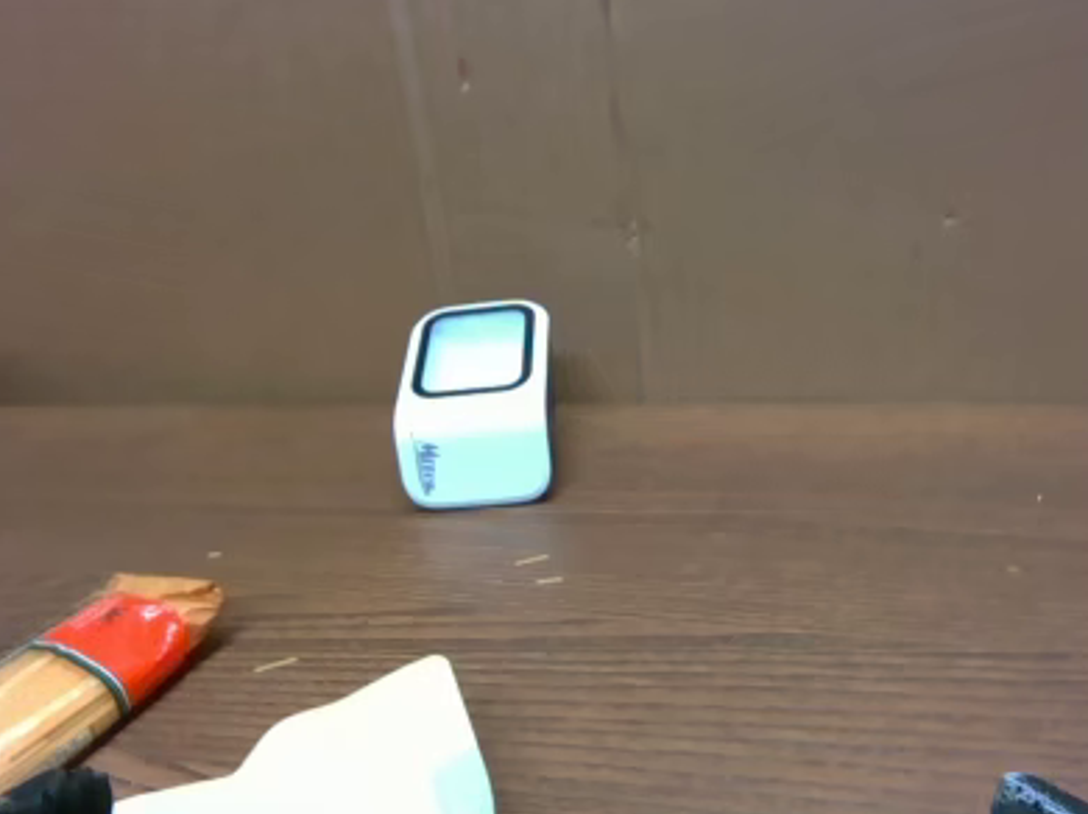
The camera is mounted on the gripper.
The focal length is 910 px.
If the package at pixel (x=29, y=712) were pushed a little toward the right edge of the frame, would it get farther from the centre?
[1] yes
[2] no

[2]

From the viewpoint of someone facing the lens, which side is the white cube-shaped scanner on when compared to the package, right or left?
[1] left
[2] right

[1]

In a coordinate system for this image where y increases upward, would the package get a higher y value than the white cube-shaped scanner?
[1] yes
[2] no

[2]

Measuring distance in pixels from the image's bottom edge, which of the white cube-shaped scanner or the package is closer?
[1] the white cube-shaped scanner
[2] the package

[2]

